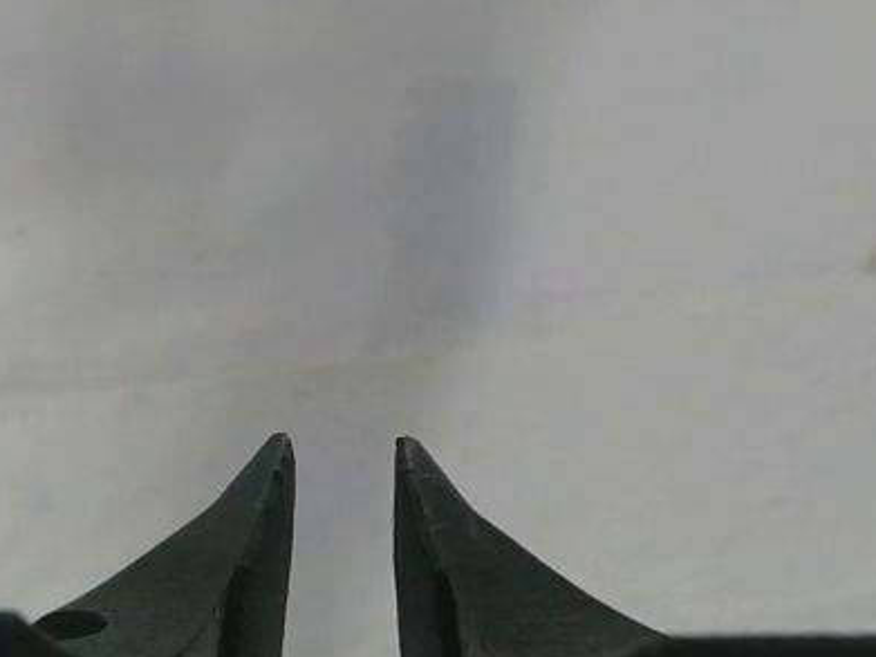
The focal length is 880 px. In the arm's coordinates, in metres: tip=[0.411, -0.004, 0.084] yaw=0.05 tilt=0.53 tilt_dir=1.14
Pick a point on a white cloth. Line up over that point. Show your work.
White cloth: pixel (72, 153)
Where the gripper would land: (270, 323)
Error right in the image ≈ -0.040 m
Error up in the image ≈ 0.043 m
Image right, in the arm's axes = (cos(yaw), sin(yaw)) = (cos(0.05), sin(0.05)) = (0.999, 0.050)
Image up, in the arm's axes = (-sin(yaw), cos(yaw)) = (-0.050, 0.999)
Move = error right × image right + error up × image up = -0.040 × (0.999, 0.050) + 0.043 × (-0.050, 0.999) = (-0.042, 0.041) m
Target = tip + move = (0.411, -0.004) + (-0.042, 0.041) = (0.369, 0.037) m
Length of the move = √((-0.042)² + 0.041²) = 0.059 m
Lined up already (within 0.02 m)? 0.059 ≥ 0.02, so no
